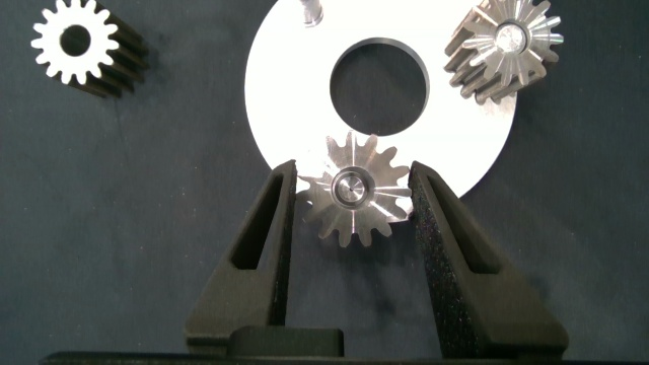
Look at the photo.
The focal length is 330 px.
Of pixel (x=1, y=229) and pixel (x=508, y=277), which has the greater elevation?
pixel (x=508, y=277)
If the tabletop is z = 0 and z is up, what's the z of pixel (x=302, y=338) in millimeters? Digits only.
116
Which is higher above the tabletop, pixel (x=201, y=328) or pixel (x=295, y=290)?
pixel (x=201, y=328)
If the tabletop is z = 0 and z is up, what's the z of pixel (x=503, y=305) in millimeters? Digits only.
105
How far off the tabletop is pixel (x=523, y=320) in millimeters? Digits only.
108
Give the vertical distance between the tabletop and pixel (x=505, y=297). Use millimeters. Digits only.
104
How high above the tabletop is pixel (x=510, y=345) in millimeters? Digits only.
112
